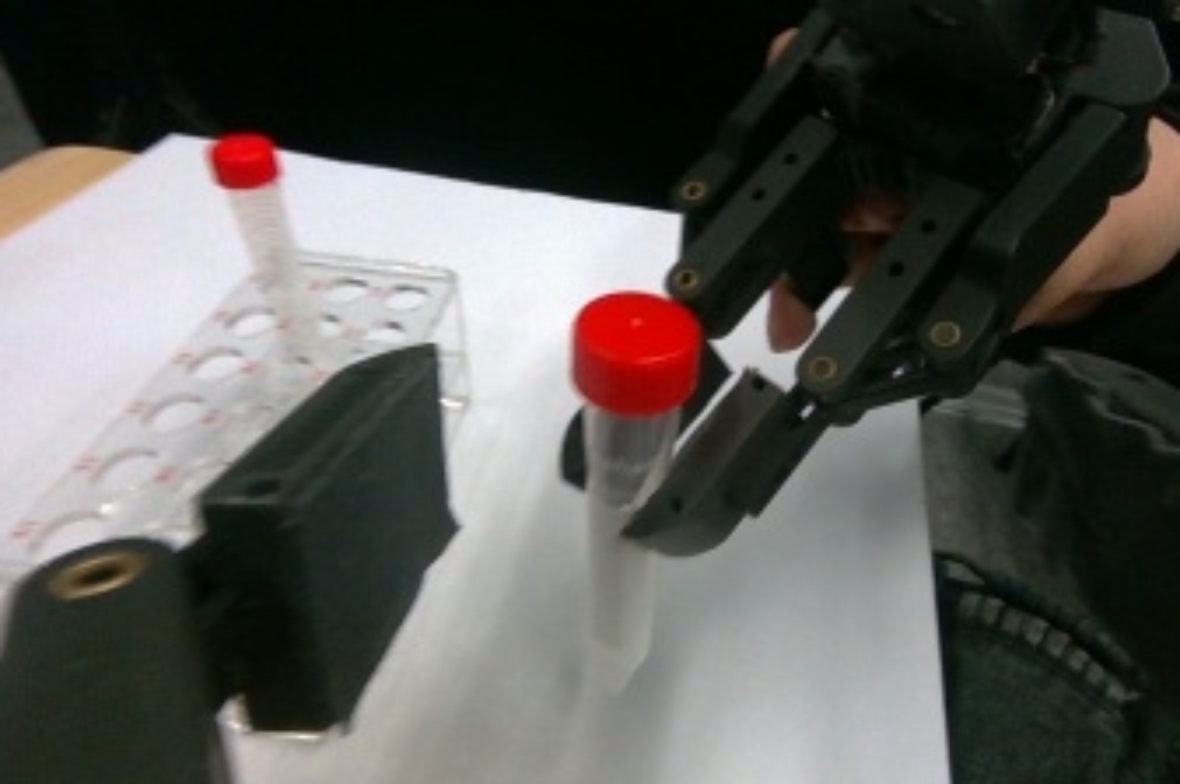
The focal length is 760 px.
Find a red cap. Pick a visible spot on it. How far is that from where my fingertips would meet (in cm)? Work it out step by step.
Where the fingertips would meet: pixel (726, 415), depth: about 11.4 cm
Red cap: pixel (639, 337), depth: about 12.2 cm
Forward = object depth - fingertip depth = 12.2 - 11.4 = 0.8 cm
Right of the fingertips: about -1.3 cm
Down from the fingertips: about -1.2 cm
Total distance = sqrt(forward^2 + right^2 + down^2) = sqrt(0.8^2 + (-1.3)^2 + (-1.2)^2) = 1.9 cm
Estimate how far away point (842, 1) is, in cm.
14.6
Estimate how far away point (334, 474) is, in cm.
7.0
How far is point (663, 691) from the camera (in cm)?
25.4
